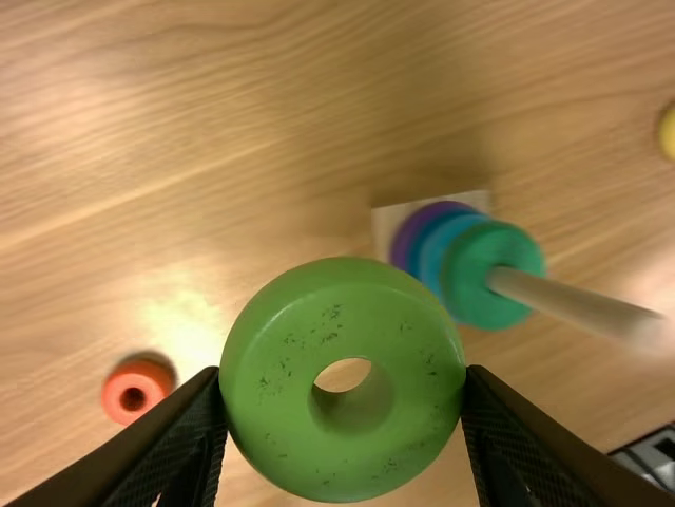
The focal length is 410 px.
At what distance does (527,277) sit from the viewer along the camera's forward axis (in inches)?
7.01

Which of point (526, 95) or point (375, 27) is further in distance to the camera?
point (526, 95)

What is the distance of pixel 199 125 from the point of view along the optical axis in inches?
10.62

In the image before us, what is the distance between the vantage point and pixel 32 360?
0.273 m

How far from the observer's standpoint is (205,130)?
0.889 ft

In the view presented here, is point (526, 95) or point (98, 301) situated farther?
point (526, 95)

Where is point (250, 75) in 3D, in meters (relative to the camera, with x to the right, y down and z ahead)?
(-0.060, -0.116, 0.271)

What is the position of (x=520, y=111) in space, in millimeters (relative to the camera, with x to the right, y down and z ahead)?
(134, -104, 305)

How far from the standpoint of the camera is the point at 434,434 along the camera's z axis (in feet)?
0.275

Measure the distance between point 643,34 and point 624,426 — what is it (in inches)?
12.79

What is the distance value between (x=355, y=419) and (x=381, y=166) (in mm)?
230

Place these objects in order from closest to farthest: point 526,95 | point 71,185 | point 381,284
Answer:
point 381,284 → point 71,185 → point 526,95

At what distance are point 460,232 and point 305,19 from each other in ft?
0.578

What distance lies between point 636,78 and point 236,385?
1.252ft

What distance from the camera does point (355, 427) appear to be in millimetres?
84

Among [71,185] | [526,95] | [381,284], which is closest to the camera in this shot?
[381,284]

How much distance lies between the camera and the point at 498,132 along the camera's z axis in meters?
0.305

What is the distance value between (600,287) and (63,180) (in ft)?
1.331

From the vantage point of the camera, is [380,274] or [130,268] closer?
[380,274]

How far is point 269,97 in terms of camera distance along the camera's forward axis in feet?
0.901

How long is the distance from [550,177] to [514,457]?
0.296 metres

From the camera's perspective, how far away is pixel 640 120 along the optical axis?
12.73 inches

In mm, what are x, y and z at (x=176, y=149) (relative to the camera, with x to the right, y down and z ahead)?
(-108, -67, 270)
